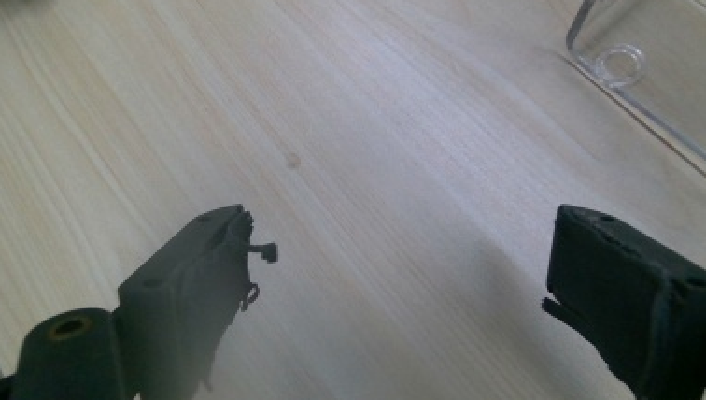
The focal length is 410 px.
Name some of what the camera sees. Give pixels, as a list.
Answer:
- clear acrylic stand (677,71)

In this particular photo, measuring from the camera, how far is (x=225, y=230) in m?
0.087

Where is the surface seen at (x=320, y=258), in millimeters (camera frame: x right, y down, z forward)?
(-12, 22, 153)

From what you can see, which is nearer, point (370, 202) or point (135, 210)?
point (370, 202)

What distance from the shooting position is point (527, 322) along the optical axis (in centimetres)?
13.3

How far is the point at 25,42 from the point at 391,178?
201mm

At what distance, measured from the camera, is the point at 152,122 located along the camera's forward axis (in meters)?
0.181

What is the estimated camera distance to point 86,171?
7.24 inches

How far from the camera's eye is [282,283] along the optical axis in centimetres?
15.4

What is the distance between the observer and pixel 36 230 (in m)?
0.184

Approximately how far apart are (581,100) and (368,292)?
103 mm

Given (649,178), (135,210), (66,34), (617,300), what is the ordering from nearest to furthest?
(617,300) → (649,178) → (135,210) → (66,34)

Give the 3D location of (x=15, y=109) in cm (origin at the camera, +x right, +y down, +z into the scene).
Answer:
(-16.4, -4.4, 20.0)

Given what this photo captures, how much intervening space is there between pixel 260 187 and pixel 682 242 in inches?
5.86

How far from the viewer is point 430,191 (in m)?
0.148

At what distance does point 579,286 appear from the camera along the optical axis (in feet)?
0.276

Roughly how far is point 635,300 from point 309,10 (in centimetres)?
15.9

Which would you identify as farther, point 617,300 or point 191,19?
point 191,19
